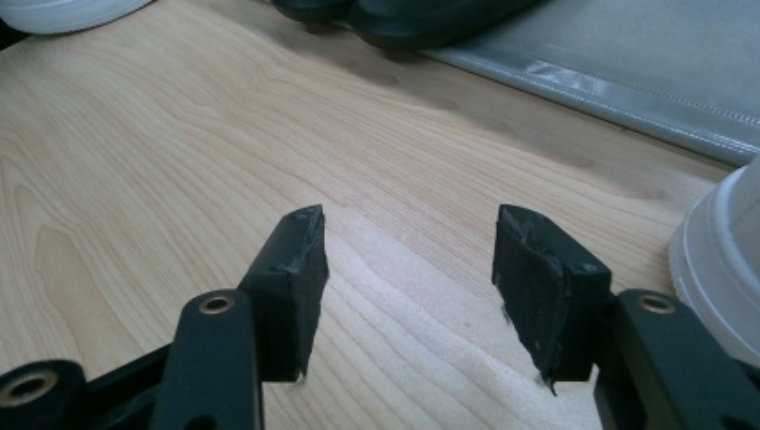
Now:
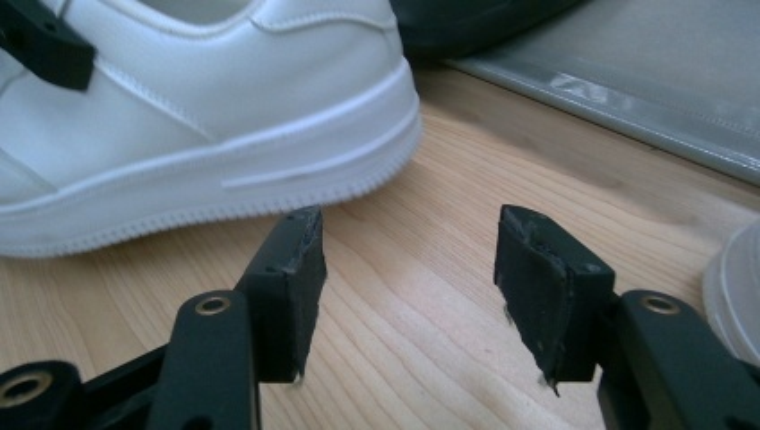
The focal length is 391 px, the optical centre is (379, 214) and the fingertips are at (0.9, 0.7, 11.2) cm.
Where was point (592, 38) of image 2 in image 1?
[565, 26]
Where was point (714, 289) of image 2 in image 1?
[677, 254]
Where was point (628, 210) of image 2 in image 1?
[600, 187]
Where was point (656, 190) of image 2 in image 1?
[627, 168]
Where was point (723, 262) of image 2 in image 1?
[685, 229]
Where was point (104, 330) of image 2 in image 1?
[91, 321]
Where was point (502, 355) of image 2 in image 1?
[481, 328]
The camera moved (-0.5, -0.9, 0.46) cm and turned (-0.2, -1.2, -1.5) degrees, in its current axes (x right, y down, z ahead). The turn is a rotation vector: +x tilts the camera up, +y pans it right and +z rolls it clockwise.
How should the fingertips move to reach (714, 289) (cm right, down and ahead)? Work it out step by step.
Match in image 1: (677, 254)
Lens distortion: small
Corrected for the turn = (677, 254) rotated by (0.2, 1.2, 1.5) degrees = (689, 261)
Parallax in y = 261 − 289 = -28 px
Pixels from centre = 261 − 214 = 47 px
Depth = (focal length × move down − pixels from centre × move ahead) ÷ parallax = (391 × (-0.9) − 47 × 0.46) ÷ (-28) = (-351.9 − 21.62) ÷ (-28) = -373.52 ÷ (-28) = 13.3 cm
Right of the camera = (x − centre x) × depth ÷ focal length = (714 − 379) × 13.3 ÷ 391 = 11.4 cm
Down from the camera = (y − centre y) × depth ÷ focal length = (289 − 214) × 13.3 ÷ 391 = 2.6 cm
From the fingertips = (right, down, depth) − fingertips = (11.4, 2.6, 13.3) − (0.9, 0.7, 11.2) = (10.5, 1.9, 2.1) cm
Between the fingers? no
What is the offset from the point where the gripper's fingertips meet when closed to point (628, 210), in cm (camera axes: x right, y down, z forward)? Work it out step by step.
Match in image 1: (600, 187)
Lens distortion: small
Corrected for the turn = (600, 187) rotated by (0.2, 1.2, 1.5) degrees = (612, 191)
Parallax in y = 191 − 210 = -19 px
Pixels from centre = 191 − 214 = -23 px
Depth = (focal length × move down − pixels from centre × move ahead) ÷ parallax = (391 × (-0.9) − (-23) × 0.46) ÷ (-19) = (-351.9 − (-10.58)) ÷ (-19) = -341.32 ÷ (-19) = 18.0 cm
Right of the camera = (x − centre x) × depth ÷ focal length = (628 − 379) × 18.0 ÷ 391 = 11.5 cm
Down from the camera = (y − centre y) × depth ÷ focal length = (210 − 214) × 18.0 ÷ 391 = -0.2 cm
From the fingertips = (right, down, depth) − fingertips = (11.5, -0.2, 18.0) − (0.9, 0.7, 11.2) = (10.6, -0.9, 6.8) cm
Between the fingers? no
